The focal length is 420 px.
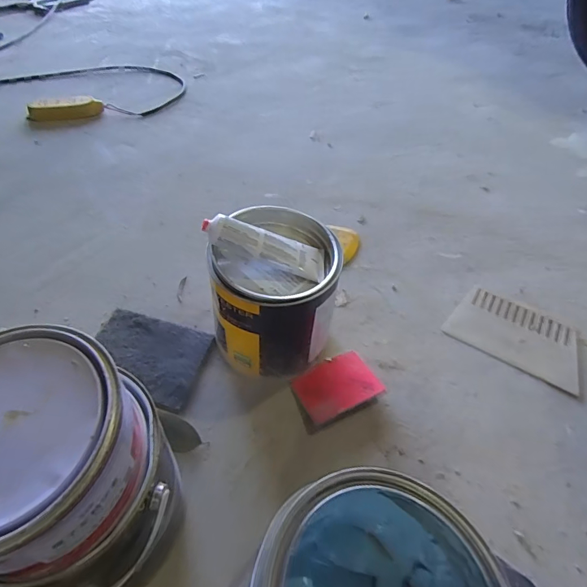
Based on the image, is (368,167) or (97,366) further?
(368,167)

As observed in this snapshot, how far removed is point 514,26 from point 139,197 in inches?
60.52

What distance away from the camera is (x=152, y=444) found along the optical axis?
333 millimetres

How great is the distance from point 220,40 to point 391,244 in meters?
1.006

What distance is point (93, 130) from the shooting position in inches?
34.86

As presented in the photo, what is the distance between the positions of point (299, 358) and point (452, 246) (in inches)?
14.37

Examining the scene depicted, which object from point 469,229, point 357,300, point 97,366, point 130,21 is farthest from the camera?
point 130,21

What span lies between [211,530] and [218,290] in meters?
0.235

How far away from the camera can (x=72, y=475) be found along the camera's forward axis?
0.237 m

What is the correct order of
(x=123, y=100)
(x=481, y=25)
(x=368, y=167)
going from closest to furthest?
(x=368, y=167) < (x=123, y=100) < (x=481, y=25)

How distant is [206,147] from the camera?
2.818ft

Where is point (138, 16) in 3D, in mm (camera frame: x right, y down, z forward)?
(-569, -1013, 1378)

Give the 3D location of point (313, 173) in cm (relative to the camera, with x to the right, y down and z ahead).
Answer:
(3.9, -24.5, 81.6)

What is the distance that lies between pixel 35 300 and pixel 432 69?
118.8cm

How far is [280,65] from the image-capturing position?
3.837 feet

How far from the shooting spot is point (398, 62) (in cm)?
122.6

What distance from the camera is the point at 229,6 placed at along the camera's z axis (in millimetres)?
1509

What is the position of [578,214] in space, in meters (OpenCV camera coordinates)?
(0.515, -0.149, 0.784)

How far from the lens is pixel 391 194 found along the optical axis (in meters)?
0.803

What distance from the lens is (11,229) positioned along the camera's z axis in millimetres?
667

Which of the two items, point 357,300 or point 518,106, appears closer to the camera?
point 357,300

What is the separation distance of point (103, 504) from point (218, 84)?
3.514 feet

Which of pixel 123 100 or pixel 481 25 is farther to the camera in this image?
pixel 481 25
